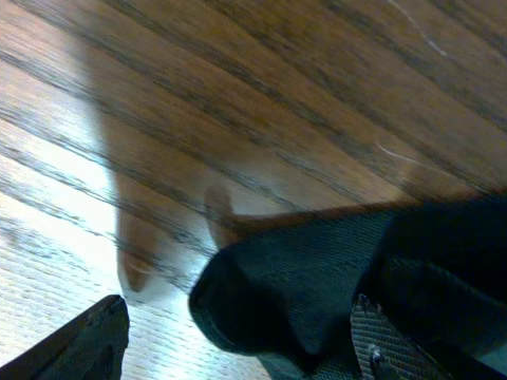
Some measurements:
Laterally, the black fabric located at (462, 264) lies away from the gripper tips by 6 cm to the right.
